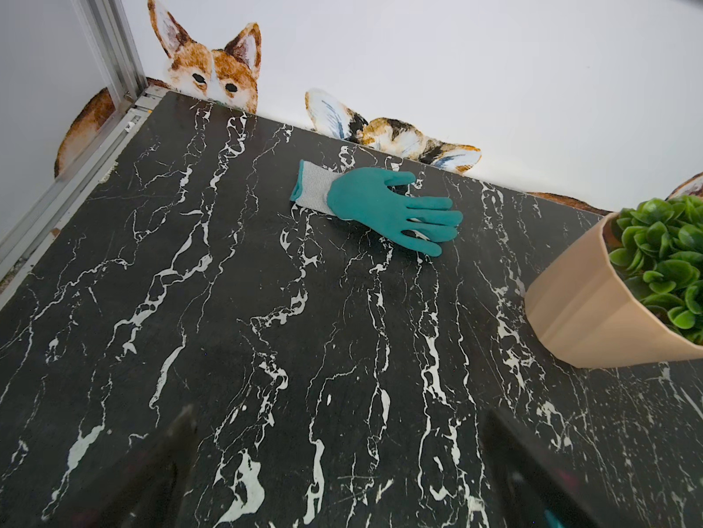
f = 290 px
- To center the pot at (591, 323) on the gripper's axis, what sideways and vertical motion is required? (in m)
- right: 0.236 m; down: 0.090 m
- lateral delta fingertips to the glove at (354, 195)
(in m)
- right: 0.014 m
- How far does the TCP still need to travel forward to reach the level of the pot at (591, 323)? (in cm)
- 16.1 cm
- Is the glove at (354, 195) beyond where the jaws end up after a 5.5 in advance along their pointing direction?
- yes
